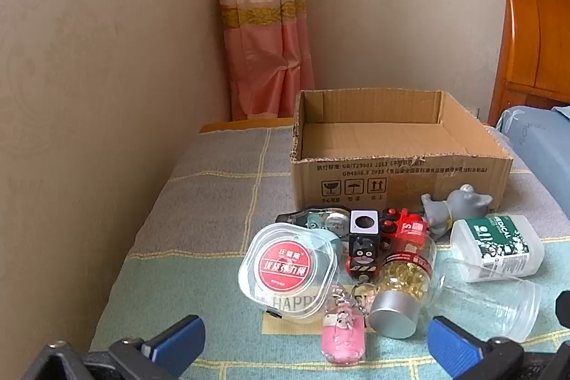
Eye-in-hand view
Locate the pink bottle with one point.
(344, 337)
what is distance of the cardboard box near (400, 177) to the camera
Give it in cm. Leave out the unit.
34.2
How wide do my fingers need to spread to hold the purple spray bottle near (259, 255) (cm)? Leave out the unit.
can't see any purple spray bottle
